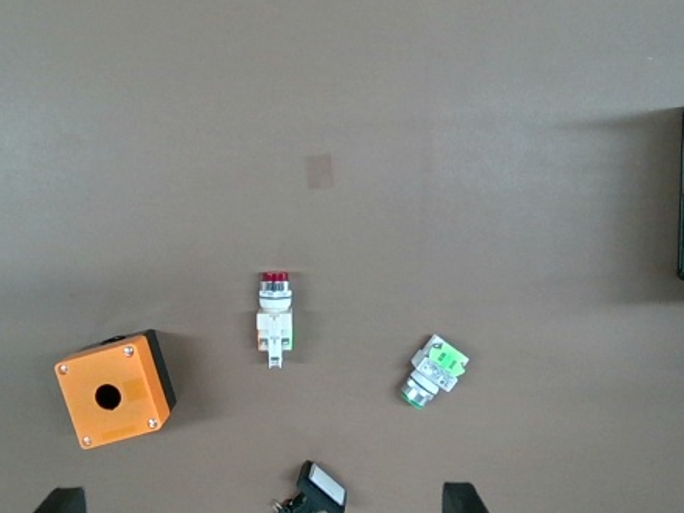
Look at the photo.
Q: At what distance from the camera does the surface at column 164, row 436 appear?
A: 55.6 cm
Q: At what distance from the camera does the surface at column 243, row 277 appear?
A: 54.8 cm
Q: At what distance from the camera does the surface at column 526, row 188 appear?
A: 55.7 cm
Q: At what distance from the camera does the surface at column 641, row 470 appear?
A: 58.7 cm
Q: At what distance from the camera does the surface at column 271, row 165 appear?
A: 54.1 cm
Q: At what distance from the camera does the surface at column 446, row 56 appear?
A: 54.3 cm
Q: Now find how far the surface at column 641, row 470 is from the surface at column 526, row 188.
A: 29.4 cm
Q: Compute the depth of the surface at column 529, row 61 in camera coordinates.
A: 54.8 cm
